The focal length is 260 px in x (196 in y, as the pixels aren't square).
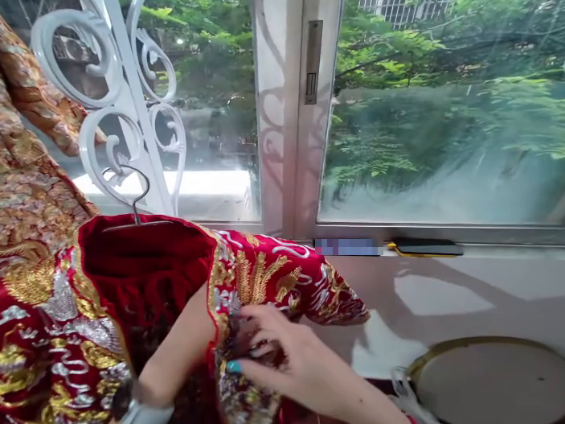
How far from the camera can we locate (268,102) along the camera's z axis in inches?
20.11

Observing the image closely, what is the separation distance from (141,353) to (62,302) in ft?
0.440

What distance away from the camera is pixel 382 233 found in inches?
32.06

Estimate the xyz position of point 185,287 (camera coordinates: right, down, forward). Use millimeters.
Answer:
(-120, 121, 319)

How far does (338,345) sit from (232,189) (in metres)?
0.939

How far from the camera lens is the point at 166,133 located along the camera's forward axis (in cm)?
34.6

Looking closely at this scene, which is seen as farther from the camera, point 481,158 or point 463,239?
point 463,239

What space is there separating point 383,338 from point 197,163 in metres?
1.067

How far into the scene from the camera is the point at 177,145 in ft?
1.218

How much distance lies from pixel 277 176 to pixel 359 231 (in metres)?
0.339

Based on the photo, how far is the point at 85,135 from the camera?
0.183 metres

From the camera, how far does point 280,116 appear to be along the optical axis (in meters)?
0.533

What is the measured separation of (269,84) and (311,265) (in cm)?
45.3

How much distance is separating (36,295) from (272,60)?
58.3 cm

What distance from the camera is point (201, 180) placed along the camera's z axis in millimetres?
1129

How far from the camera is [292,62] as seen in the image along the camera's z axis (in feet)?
1.491

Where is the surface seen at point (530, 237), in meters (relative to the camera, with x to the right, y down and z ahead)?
(0.692, 0.085, 0.848)

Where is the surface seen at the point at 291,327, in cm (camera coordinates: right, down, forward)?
(0.7, 14.7, 27.6)

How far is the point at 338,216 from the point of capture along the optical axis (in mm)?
754
